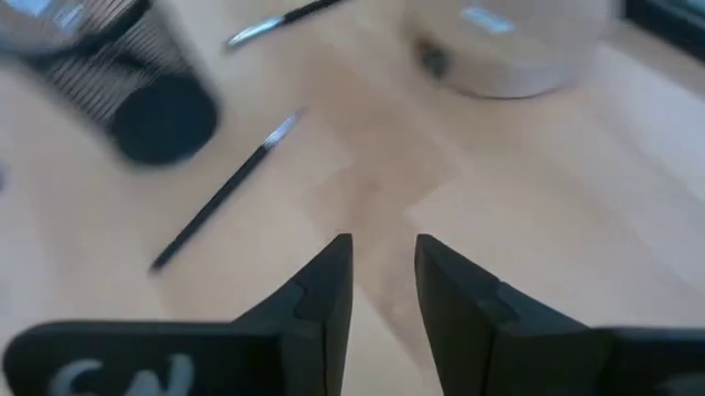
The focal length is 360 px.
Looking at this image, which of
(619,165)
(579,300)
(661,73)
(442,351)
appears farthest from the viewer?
(661,73)

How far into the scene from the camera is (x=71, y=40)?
0.523 ft

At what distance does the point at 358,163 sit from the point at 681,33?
0.832 ft

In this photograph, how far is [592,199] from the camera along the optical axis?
21.6 cm

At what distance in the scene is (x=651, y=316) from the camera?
7.27 inches

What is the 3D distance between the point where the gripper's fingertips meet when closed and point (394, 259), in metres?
0.100

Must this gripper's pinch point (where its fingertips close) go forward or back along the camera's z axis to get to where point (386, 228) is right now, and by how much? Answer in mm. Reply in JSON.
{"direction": "forward", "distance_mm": 107}

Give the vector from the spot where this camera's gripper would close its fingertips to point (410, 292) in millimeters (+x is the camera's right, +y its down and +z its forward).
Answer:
(23, 33, 89)

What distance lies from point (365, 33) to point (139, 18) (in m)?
0.180

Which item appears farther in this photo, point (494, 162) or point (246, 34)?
point (246, 34)

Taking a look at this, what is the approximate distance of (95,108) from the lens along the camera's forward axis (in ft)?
0.598

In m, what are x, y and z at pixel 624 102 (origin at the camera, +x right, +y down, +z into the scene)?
(0.191, -0.066, 0.247)

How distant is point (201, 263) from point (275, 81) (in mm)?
148

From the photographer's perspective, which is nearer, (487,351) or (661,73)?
(487,351)

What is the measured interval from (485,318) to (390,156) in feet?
0.603

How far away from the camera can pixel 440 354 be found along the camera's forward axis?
86 millimetres

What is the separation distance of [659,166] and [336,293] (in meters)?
0.251

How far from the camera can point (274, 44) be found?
298mm

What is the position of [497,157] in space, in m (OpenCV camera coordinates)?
(0.096, -0.026, 0.234)

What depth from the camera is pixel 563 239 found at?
0.677 feet

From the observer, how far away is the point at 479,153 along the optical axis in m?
0.237

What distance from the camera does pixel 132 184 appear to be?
0.240 metres

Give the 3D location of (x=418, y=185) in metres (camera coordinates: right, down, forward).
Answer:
(0.043, -0.008, 0.228)

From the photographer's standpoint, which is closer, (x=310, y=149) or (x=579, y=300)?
(x=579, y=300)

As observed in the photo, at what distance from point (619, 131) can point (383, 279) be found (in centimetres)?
18.8

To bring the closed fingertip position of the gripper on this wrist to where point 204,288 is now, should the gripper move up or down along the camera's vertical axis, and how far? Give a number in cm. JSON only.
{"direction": "down", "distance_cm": 3.4}

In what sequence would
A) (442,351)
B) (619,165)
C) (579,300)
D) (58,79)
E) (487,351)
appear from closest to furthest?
(487,351)
(442,351)
(58,79)
(579,300)
(619,165)
